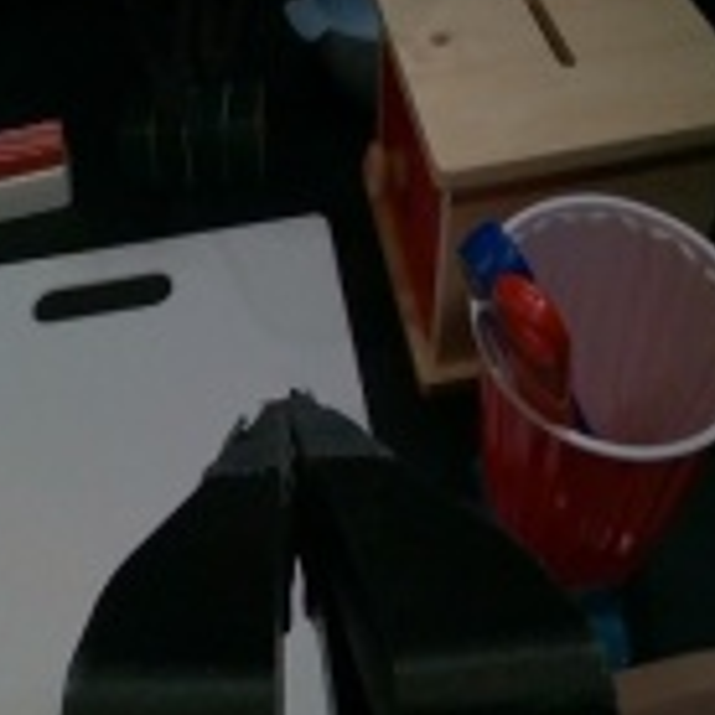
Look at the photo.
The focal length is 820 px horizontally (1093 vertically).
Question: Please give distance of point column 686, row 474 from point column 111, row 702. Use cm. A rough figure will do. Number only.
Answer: 25

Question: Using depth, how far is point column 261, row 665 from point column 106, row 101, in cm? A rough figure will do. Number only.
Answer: 57

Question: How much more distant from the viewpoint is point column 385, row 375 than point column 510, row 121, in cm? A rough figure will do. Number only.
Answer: 8

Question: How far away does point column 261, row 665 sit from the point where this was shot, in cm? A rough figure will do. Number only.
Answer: 8

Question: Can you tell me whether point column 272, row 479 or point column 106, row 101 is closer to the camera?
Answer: point column 272, row 479

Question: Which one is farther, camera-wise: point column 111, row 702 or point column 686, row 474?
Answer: point column 686, row 474

